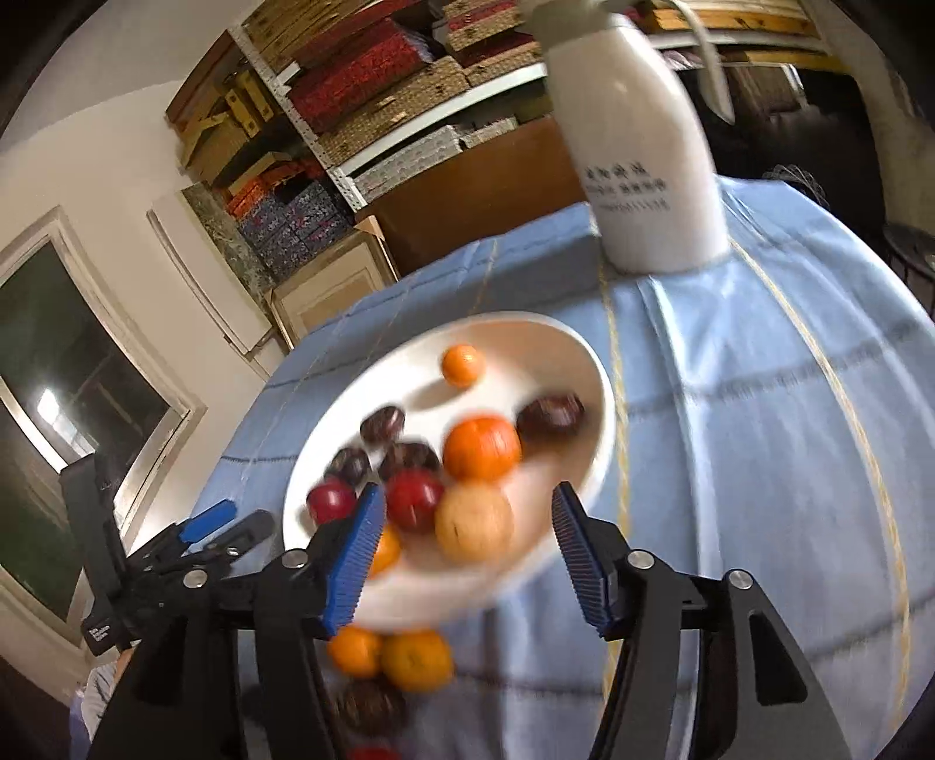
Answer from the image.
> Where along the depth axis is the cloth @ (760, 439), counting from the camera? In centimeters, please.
15.3 centimeters.
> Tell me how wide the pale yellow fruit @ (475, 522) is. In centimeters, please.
4.1 centimeters.
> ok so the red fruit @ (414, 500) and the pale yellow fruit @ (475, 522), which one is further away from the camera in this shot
The red fruit.
